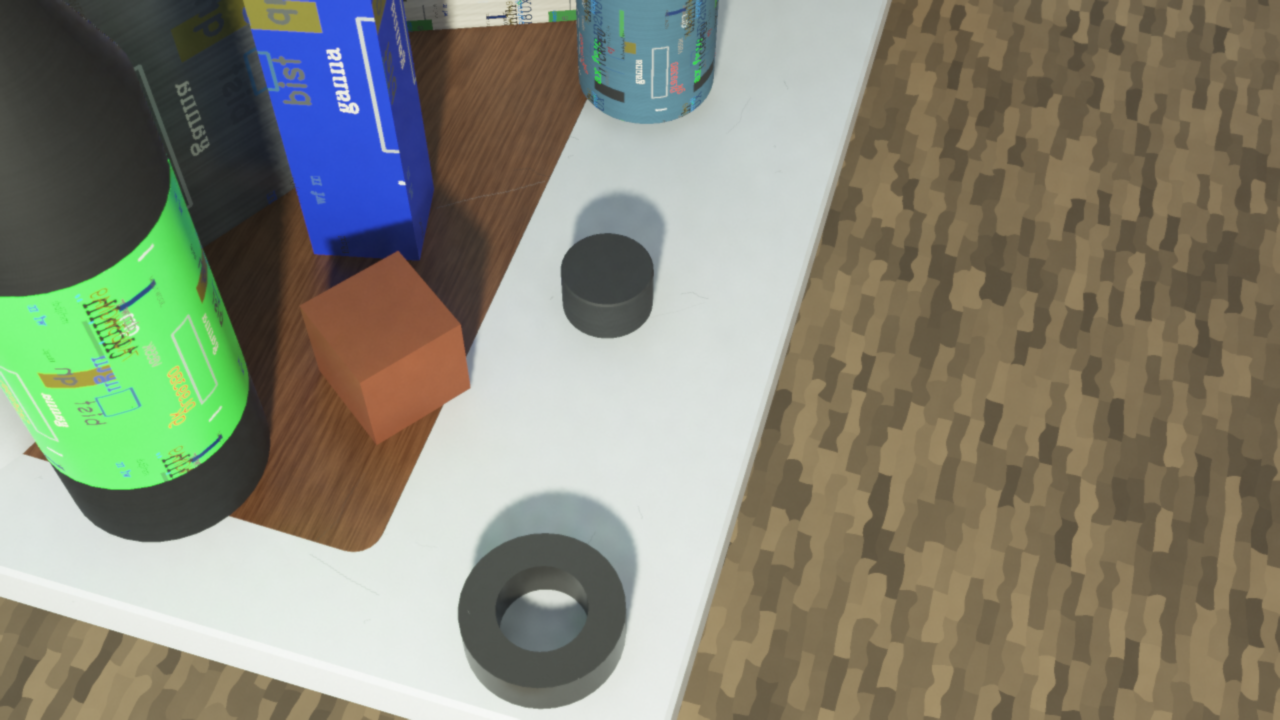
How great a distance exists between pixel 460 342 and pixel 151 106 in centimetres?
14.4

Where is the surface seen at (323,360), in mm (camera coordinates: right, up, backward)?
(-121, 0, -570)

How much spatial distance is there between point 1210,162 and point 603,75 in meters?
1.196

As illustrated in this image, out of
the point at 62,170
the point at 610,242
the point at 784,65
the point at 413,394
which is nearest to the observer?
the point at 62,170

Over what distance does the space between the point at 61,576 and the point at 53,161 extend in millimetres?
203

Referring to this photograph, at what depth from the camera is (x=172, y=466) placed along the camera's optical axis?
510 mm

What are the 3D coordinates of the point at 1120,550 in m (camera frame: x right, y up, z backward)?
(0.443, -0.175, -1.375)

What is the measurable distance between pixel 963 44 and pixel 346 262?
127.5cm

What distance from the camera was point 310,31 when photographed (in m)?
0.516

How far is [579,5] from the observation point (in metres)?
0.625

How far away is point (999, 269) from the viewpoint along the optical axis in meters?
1.558

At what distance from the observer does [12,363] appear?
0.453 m

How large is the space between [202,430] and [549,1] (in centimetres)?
28.3

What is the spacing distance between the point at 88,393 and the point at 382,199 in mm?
160

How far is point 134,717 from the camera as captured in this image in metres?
1.279

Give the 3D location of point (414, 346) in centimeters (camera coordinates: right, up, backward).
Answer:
(-8.2, 0.5, -54.3)

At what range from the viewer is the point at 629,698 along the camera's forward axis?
1.686ft

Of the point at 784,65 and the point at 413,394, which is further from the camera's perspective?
the point at 784,65

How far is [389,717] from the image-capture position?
128.1 centimetres

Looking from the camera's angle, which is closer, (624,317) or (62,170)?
(62,170)

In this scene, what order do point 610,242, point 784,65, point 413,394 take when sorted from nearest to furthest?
point 413,394
point 610,242
point 784,65

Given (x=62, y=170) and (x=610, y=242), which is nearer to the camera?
(x=62, y=170)

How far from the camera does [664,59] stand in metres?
0.625
